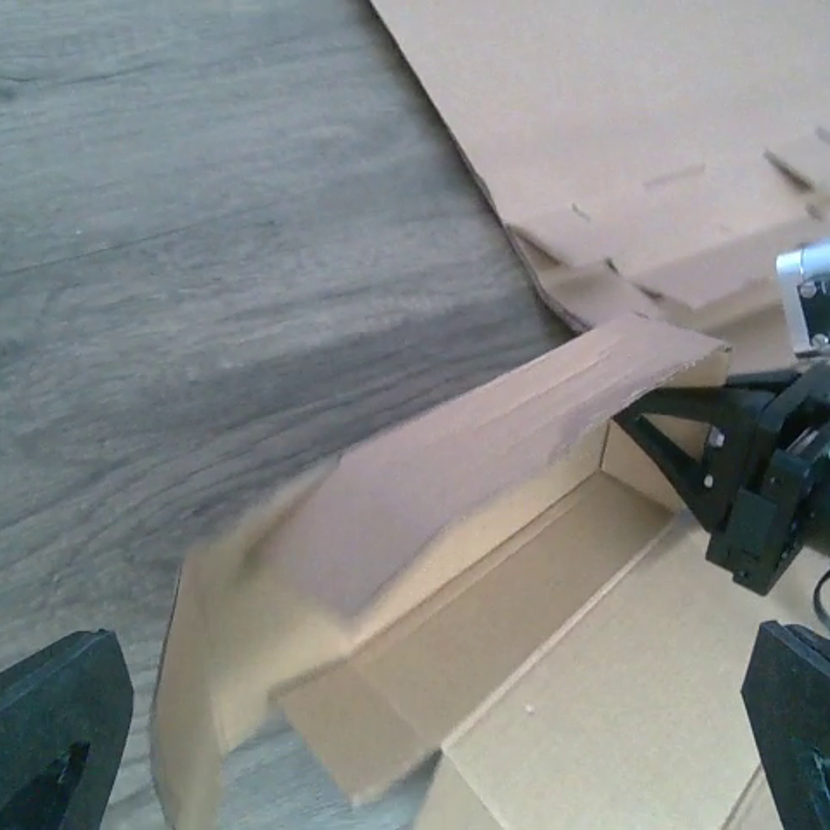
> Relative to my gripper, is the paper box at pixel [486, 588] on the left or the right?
I'm going with right.
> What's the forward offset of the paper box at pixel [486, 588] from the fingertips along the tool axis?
It's 163 mm.
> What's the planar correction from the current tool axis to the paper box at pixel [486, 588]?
Move 22 mm to the right and 117 mm down.
